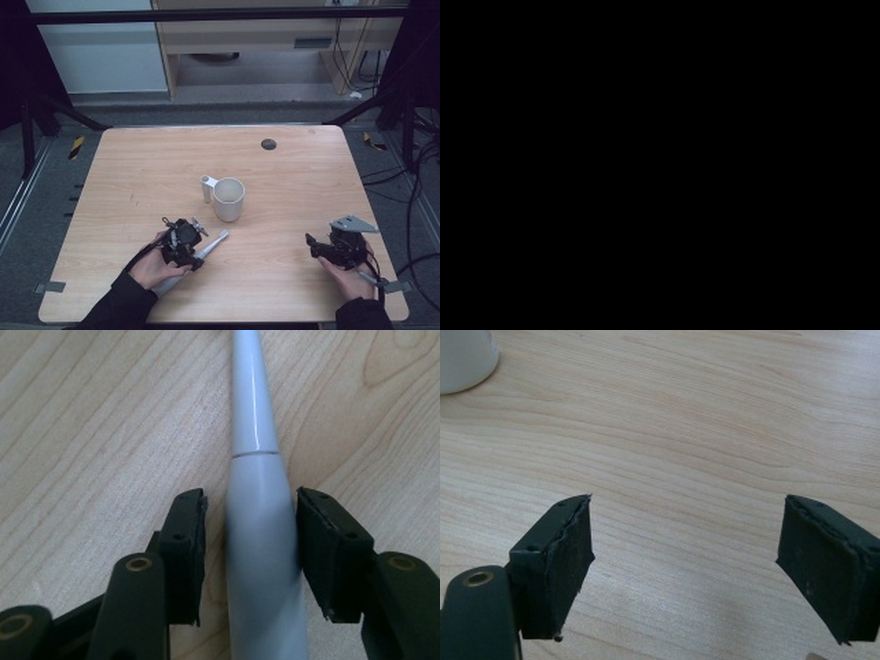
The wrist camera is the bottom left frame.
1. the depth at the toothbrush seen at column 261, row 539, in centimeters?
8.4 centimeters
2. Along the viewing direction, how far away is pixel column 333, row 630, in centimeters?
11.1 centimeters
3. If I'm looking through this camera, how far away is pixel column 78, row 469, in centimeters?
11.0 centimeters
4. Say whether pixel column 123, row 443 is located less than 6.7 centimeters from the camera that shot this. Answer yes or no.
no
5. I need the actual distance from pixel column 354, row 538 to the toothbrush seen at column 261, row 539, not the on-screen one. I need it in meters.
0.024 meters
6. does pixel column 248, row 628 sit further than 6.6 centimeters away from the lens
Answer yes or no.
yes
